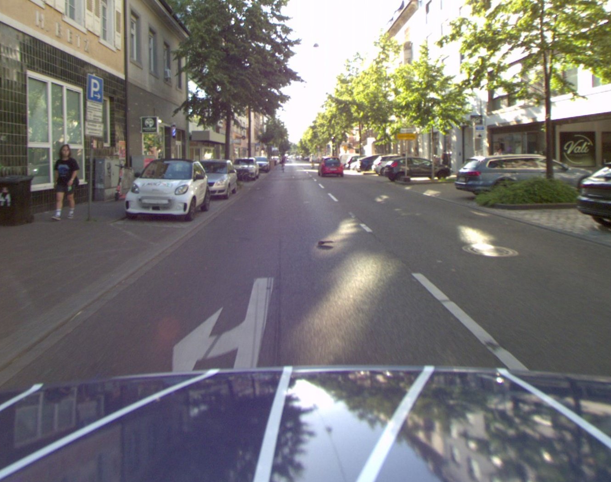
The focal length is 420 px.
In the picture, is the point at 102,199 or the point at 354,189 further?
the point at 354,189

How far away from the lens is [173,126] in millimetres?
21795

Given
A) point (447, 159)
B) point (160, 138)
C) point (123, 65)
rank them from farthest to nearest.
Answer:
point (447, 159) → point (160, 138) → point (123, 65)

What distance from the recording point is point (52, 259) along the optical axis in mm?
6783

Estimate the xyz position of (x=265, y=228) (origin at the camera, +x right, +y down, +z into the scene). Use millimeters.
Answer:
(-964, -334, 9907)

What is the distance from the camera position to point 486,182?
45.1 ft

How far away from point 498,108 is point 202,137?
18703mm

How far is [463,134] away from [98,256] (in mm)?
29806

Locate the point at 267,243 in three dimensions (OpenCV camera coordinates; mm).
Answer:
(-767, 10, 8299)

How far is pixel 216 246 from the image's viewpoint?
8.23 m

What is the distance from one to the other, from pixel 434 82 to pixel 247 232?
14.6 meters

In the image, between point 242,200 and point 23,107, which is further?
point 242,200

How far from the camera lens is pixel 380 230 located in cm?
942

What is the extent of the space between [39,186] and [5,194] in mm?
2336

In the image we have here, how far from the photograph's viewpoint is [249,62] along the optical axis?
17.4 meters

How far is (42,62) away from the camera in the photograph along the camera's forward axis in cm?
994

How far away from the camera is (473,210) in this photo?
12764 millimetres

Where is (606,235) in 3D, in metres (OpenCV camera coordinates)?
(6.10, -0.17, 8.92)

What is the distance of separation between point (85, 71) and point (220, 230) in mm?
7425

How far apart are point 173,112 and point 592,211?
65.2 feet

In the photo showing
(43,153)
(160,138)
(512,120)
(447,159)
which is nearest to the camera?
(43,153)

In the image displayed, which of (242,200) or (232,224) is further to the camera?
(242,200)

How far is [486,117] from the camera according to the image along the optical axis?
1026 inches
